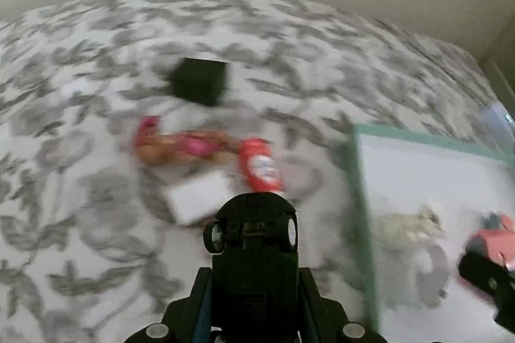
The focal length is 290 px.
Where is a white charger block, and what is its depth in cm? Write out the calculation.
Pixel: (198, 197)
Edges: (169, 209), (229, 185)
Size in pixels = sqrt((229 - 169)**2 + (209 - 185)**2) = 65 px
Real size ~ 4.5 cm
Depth = focal length * real size / size in pixels = 290 * 4.5 / 65 = 20.1 cm
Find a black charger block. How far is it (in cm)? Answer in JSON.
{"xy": [198, 80], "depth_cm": 25.8}
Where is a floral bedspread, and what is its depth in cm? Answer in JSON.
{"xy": [22, 231], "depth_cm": 20.6}
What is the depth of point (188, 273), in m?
0.214
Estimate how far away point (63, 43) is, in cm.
31.2
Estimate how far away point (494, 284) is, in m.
0.118
